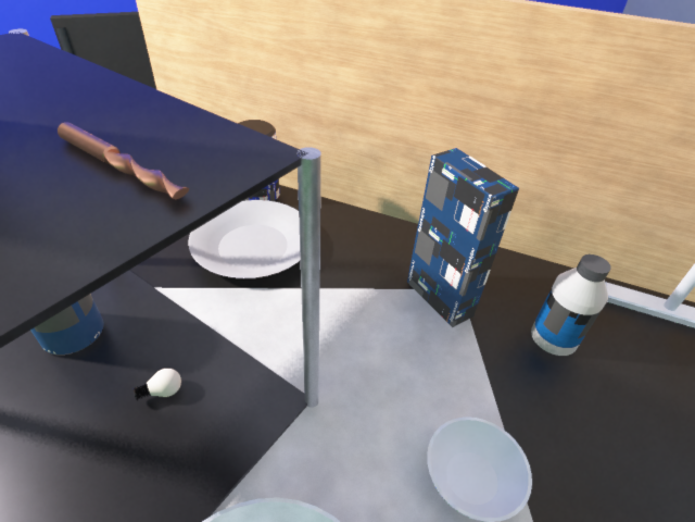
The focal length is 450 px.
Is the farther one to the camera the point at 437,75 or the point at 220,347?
the point at 437,75

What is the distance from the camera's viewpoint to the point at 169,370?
464 mm

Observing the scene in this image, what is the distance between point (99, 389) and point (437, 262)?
0.398 metres

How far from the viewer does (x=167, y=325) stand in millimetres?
538

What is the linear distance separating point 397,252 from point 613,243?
0.358 m

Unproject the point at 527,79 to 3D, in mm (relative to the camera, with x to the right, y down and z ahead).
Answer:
(251, -253, 629)

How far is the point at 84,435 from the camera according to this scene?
435mm

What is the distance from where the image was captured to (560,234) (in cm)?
75.2

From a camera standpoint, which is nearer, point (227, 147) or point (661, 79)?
point (227, 147)

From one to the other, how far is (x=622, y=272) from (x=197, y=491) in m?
0.712

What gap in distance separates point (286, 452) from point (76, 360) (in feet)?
0.847

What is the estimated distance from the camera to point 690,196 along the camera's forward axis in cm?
63.9

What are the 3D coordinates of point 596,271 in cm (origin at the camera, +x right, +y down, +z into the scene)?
(26.0, 1.1, 46.9)

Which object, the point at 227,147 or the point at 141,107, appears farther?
the point at 141,107

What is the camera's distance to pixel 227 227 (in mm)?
681

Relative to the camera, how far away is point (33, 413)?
1.473ft

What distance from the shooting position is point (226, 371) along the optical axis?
0.496 meters
